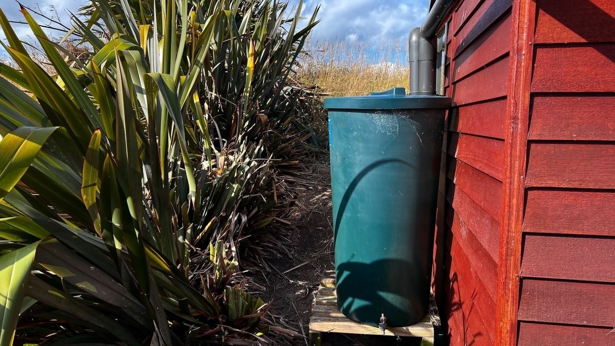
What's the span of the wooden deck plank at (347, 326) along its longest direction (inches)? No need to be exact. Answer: Approximately 25 in
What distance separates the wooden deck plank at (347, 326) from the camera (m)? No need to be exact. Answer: Approximately 2.47 m
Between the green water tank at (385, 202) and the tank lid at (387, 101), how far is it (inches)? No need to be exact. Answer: Approximately 19 in
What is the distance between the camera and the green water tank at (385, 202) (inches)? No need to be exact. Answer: Approximately 92 in
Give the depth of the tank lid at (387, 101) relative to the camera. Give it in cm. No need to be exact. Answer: Approximately 221 cm
